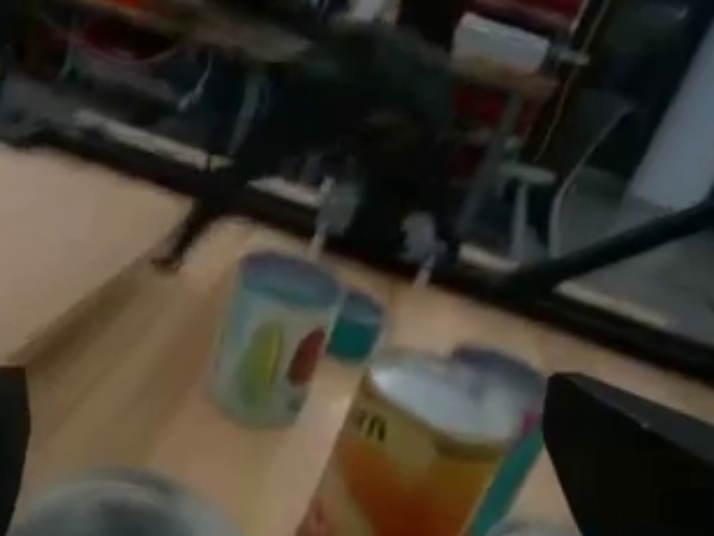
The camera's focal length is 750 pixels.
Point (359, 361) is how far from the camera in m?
roughly 0.535 m

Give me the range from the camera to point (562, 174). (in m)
roughly 3.202 m

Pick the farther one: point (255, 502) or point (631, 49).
point (631, 49)

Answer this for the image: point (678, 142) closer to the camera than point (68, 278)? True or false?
false

